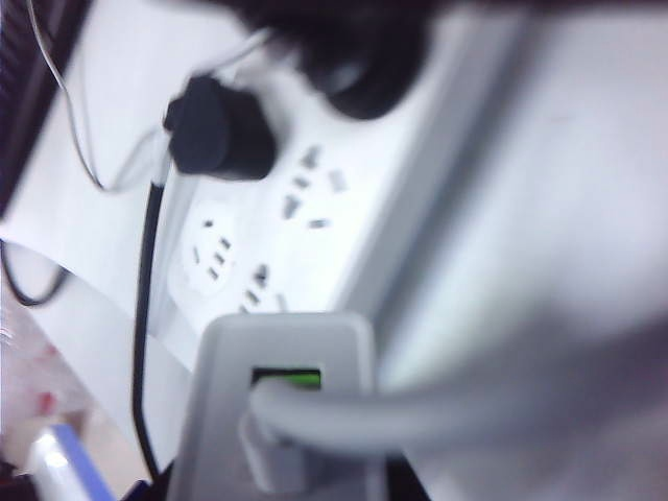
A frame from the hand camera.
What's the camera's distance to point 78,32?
0.382 metres
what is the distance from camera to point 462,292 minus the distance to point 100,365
-0.282 metres
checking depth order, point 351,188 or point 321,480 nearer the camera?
point 321,480
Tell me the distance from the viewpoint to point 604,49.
0.113 metres
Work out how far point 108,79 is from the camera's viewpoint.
0.343 metres
